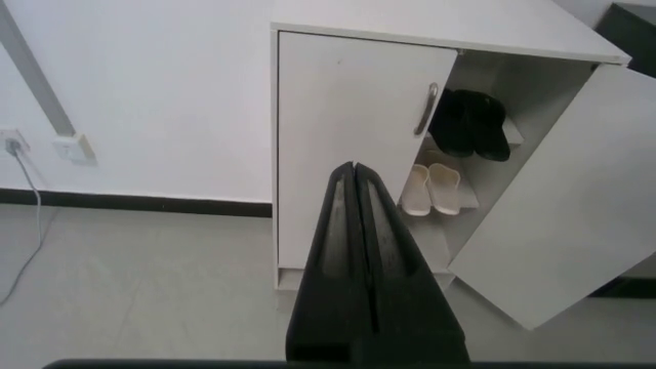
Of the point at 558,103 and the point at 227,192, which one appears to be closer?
the point at 558,103

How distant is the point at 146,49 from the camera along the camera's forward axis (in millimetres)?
693

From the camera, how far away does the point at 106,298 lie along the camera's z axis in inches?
34.32

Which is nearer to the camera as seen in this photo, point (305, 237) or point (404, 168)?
point (404, 168)

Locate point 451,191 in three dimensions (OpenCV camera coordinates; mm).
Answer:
(295, 8, 797)

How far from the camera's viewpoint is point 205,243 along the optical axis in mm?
1000

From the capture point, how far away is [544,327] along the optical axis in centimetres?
94.9

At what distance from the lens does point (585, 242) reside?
2.013 ft

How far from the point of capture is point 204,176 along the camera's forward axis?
954 millimetres

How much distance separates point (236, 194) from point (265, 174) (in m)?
0.131

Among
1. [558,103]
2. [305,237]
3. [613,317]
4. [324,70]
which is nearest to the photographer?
[324,70]

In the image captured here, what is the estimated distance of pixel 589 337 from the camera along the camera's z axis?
0.958 metres

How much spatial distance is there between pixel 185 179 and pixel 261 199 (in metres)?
0.224

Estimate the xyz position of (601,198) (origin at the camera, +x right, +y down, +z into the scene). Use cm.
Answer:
(45.7, 1.8, 55.7)

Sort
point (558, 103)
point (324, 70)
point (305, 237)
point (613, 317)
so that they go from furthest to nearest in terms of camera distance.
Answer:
point (613, 317), point (305, 237), point (558, 103), point (324, 70)

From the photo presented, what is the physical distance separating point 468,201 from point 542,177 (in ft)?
0.684

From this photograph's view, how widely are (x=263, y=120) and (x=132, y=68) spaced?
0.296 meters

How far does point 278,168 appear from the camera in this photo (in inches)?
22.01

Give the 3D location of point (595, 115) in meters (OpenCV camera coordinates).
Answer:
(0.404, -0.109, 0.505)

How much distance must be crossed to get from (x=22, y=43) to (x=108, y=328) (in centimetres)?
65.8

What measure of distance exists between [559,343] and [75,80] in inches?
54.79

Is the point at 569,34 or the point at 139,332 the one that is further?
the point at 139,332

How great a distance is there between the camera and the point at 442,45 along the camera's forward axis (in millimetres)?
419
